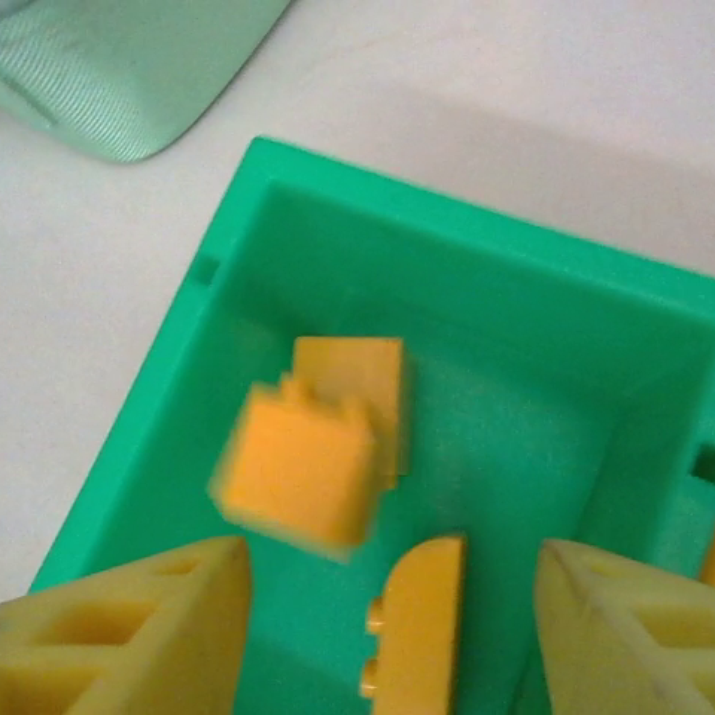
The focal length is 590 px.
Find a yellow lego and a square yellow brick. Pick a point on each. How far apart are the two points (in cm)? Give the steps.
Yellow lego: at (413, 618), depth ≈ 15.1 cm
Square yellow brick: at (297, 477), depth ≈ 14.4 cm
Difference in the image plane ≈ 4.8 cm
Depth difference = 15.1 - 14.4 = 0.7 cm
Distance = sqrt(difference in the image plane^2 + depth difference^2) = sqrt(4.8^2 + 0.7^2) = 4.9 cm
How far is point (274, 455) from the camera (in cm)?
14.5
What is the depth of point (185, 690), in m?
0.067
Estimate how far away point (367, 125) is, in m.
0.222
